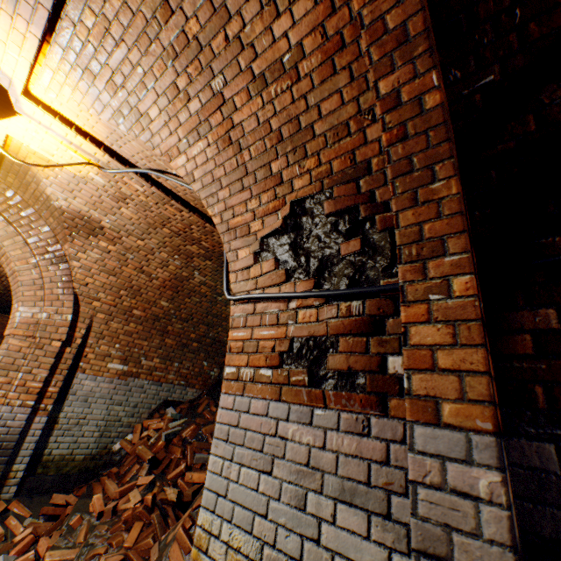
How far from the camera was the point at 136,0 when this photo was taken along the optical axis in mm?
2029

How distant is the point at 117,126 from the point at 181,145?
855mm

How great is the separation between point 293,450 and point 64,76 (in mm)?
3761

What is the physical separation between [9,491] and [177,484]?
2.41 m

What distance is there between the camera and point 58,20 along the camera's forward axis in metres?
2.30

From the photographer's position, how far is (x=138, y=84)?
8.07 feet

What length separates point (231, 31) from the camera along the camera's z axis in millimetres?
1901

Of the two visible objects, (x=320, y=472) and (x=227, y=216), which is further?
(x=227, y=216)

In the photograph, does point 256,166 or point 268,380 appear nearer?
point 268,380

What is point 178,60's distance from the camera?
2.18 meters

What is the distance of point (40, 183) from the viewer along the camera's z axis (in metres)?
4.12

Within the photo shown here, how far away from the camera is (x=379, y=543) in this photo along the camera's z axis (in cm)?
111

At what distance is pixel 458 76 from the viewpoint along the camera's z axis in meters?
1.35

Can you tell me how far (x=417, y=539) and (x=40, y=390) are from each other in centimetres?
561

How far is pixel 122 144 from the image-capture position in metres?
3.31

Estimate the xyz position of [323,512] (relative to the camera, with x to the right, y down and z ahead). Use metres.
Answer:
(0.19, 1.06, 1.28)

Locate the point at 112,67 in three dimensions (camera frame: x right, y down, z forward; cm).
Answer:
(-147, -187, 245)

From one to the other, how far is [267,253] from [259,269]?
0.43 ft

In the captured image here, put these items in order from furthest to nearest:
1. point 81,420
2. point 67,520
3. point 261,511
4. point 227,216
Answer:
point 81,420 > point 67,520 > point 227,216 > point 261,511

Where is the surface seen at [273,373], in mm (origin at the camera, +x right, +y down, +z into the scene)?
(-47, 584, 1754)

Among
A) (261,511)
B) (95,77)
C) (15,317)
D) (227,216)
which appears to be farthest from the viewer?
(15,317)

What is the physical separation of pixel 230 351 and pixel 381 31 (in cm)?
203

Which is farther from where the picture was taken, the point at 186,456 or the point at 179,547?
the point at 186,456
